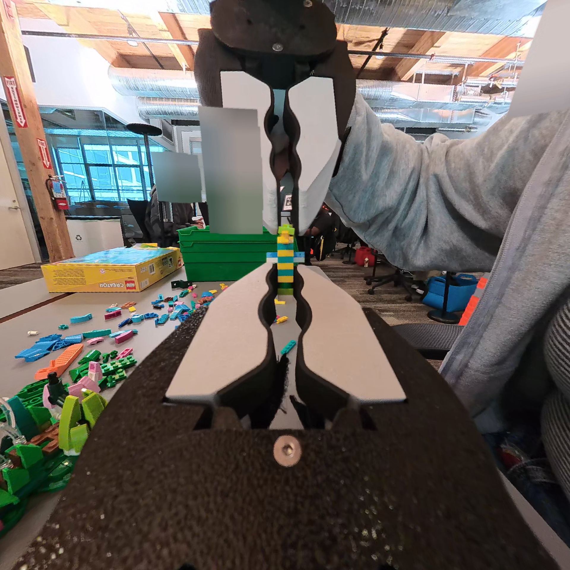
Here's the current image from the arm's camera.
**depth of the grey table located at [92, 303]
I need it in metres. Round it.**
0.46

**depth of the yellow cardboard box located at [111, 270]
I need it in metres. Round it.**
0.51

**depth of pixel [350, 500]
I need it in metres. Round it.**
0.04

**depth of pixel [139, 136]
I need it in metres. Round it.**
4.69

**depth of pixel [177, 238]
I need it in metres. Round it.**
2.09

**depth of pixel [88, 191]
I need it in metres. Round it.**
4.60

